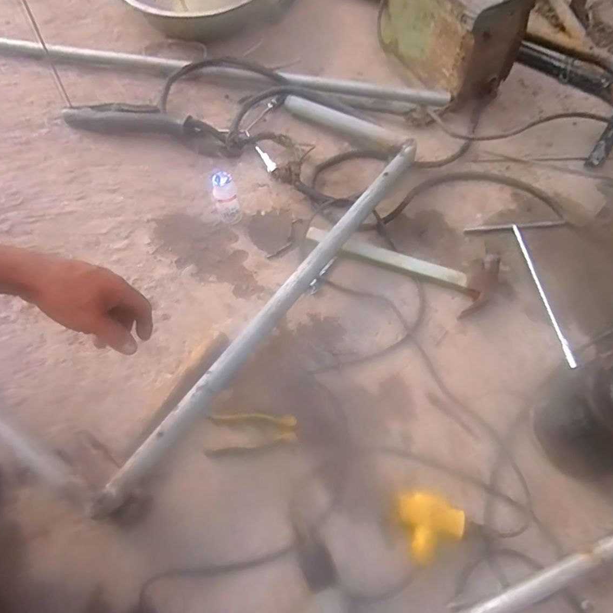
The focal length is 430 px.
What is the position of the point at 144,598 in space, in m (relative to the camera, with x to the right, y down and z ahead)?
(-0.205, 0.371, 0.505)

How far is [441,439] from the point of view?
0.646 m

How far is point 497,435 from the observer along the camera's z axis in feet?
2.151

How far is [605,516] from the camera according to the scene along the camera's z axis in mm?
592

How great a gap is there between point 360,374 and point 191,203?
47.5cm

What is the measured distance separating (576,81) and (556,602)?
3.395 ft

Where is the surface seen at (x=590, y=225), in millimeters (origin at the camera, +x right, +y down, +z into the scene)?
(519, -142, 843)

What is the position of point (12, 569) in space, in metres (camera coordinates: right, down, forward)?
(-0.402, 0.360, 0.539)

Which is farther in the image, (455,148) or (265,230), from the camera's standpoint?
(455,148)

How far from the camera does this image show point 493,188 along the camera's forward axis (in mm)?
894

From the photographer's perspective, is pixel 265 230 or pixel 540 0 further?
pixel 540 0

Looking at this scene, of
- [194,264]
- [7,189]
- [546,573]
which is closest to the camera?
[546,573]

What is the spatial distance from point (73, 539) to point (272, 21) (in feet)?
4.143

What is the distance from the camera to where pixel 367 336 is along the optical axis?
2.371 feet

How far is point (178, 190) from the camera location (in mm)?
883

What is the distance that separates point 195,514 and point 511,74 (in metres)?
1.101

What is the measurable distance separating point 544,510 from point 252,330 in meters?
0.484

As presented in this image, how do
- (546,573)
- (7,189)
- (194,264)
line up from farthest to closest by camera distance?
(7,189), (194,264), (546,573)

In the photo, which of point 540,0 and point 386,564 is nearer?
point 386,564

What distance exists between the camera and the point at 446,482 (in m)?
0.614

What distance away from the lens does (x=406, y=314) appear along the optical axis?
0.743 meters

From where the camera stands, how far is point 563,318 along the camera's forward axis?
0.746 meters

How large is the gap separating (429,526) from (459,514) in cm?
4.2
